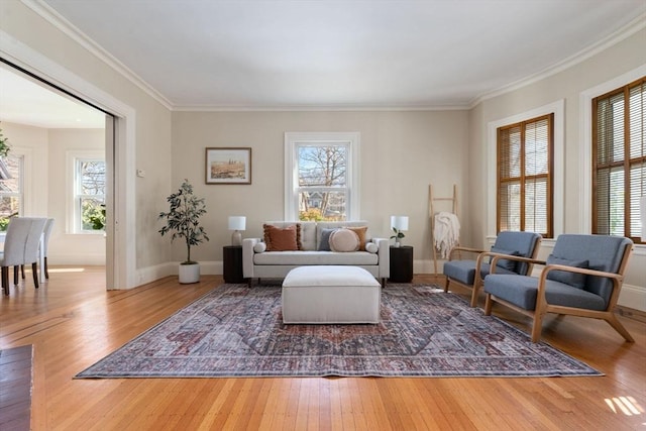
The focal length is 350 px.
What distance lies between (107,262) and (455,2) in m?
4.98

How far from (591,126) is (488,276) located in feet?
7.60

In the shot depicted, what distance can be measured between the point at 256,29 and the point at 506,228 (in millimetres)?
4357

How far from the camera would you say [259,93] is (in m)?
5.37

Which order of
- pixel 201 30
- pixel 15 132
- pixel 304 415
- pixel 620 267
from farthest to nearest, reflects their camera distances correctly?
pixel 15 132, pixel 201 30, pixel 620 267, pixel 304 415

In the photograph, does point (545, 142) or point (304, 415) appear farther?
point (545, 142)

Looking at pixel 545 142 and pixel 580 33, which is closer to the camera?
pixel 580 33

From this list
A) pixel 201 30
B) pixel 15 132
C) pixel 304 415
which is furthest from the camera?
pixel 15 132

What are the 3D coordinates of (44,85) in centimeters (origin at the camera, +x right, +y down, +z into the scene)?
(-276, -129, 348)

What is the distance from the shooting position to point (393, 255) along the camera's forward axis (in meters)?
5.26

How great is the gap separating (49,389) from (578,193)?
5211mm

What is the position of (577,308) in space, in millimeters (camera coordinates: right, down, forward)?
(1942, 707, 2674)

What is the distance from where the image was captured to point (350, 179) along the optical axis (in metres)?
5.99

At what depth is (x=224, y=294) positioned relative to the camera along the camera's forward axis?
4.43 meters

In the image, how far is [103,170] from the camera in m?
7.56

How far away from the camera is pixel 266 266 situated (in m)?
4.91

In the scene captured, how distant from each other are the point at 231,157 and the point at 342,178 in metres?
1.93

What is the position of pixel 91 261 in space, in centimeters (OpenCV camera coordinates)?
(-481, 96, 729)

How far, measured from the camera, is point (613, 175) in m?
3.82

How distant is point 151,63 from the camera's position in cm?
436

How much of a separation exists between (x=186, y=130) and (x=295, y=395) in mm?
5254

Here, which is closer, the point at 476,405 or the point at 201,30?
the point at 476,405

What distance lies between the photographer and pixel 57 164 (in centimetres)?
738
